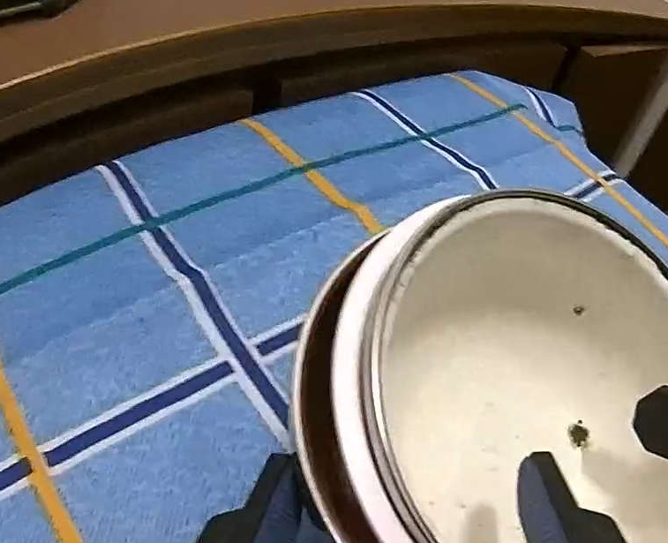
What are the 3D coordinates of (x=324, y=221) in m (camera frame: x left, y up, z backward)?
(0.004, 0.022, -0.234)

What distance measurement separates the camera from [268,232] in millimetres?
226

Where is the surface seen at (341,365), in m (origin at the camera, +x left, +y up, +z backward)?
(-0.001, -0.017, -0.100)

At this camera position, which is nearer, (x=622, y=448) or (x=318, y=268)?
(x=622, y=448)

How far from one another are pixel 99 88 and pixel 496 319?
0.22 meters

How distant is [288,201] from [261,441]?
0.11 m

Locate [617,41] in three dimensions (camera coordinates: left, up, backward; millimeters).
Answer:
(-322, 281, -534)

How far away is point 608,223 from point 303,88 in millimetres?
237

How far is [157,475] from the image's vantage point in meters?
0.15

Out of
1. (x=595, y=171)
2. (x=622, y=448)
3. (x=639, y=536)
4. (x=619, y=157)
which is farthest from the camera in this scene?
(x=619, y=157)

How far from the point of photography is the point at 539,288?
153mm

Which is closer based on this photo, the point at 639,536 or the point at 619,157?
the point at 639,536

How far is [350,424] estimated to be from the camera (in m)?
0.09

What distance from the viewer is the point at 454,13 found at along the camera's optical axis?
35.7 cm

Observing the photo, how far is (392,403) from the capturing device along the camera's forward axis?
0.14 metres

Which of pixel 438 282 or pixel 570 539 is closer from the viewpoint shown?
pixel 570 539

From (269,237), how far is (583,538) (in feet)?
0.57

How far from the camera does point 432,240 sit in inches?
4.84

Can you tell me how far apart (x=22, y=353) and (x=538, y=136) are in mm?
306

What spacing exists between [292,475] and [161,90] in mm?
233

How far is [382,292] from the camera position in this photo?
4.31 inches

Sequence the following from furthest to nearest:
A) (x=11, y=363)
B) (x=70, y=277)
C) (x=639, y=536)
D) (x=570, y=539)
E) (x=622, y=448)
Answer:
1. (x=70, y=277)
2. (x=11, y=363)
3. (x=622, y=448)
4. (x=639, y=536)
5. (x=570, y=539)

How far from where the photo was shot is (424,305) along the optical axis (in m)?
0.14
